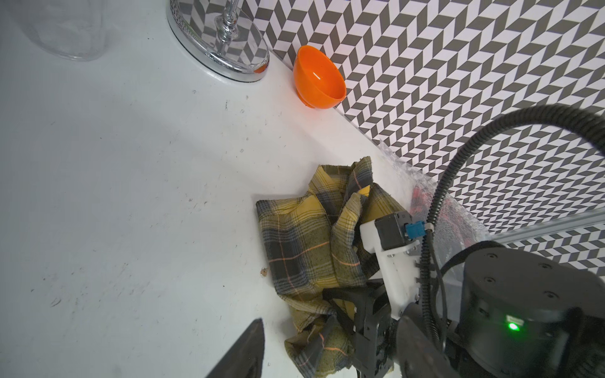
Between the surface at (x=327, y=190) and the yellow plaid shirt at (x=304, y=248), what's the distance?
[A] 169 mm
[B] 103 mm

[B] 103 mm

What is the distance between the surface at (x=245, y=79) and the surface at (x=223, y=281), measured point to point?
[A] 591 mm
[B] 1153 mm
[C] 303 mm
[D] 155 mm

[C] 303 mm

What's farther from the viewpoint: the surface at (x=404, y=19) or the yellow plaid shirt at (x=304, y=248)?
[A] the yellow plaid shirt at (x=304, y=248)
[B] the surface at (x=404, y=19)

[B] the surface at (x=404, y=19)

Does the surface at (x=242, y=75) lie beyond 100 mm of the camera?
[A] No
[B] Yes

[B] Yes

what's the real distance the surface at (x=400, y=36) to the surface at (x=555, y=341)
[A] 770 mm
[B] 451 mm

[B] 451 mm

